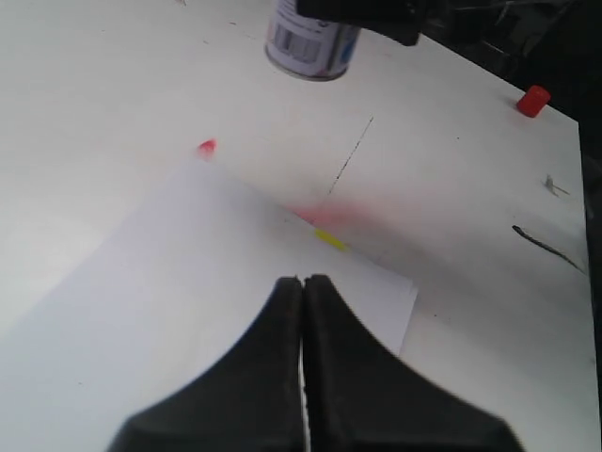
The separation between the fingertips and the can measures 0.202 meters.
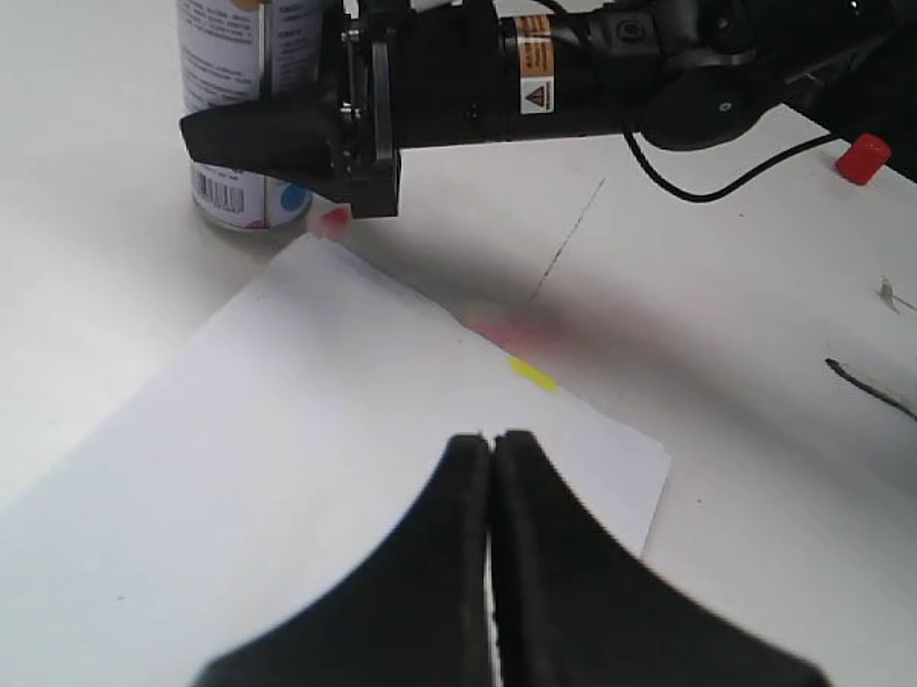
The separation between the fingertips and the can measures 0.267 meters.
